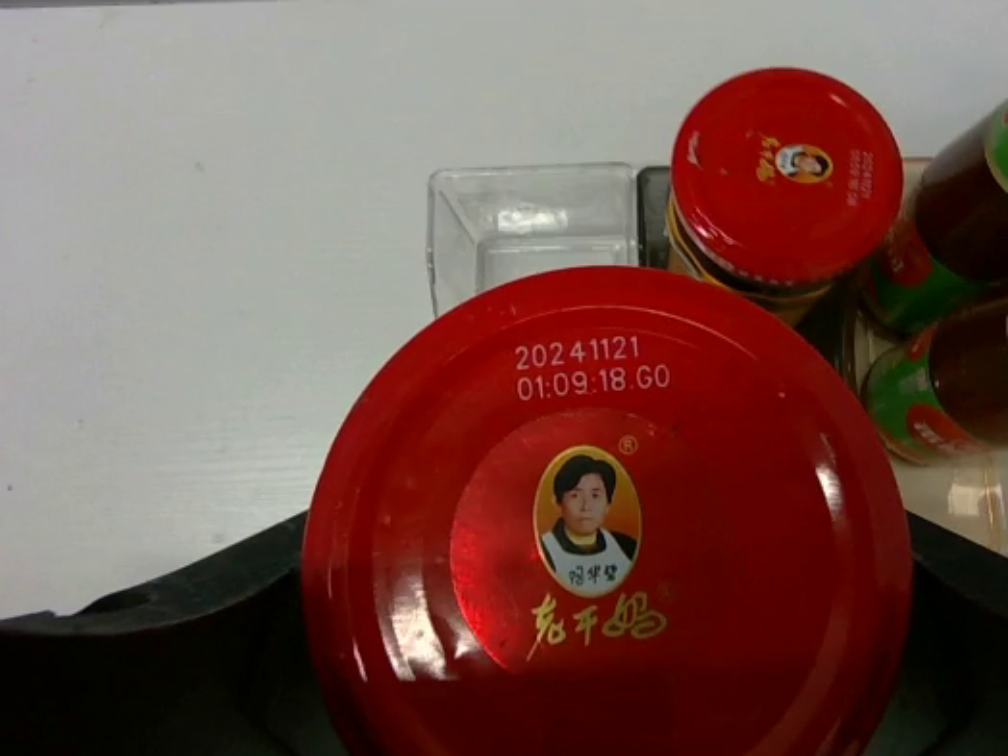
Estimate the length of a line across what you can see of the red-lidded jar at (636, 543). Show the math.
Actual size ≈ 6.4 cm
Edges: (304, 546), (906, 541)
Size in the image = √((906 - 304)² + (546 - 541)²) = 602 px
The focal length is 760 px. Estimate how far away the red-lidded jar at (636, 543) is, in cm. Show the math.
Distance = focal length · actual size / size in the image = 760 · 6.4 / 602 = 8.1 cm
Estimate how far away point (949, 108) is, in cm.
36.7
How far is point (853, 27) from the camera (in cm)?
37.7
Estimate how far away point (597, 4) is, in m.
0.38
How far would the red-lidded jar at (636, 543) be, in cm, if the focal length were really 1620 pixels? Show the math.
Distance = focal length · actual size / size in the image = 1620 · 6.4 / 602 = 17.2 cm
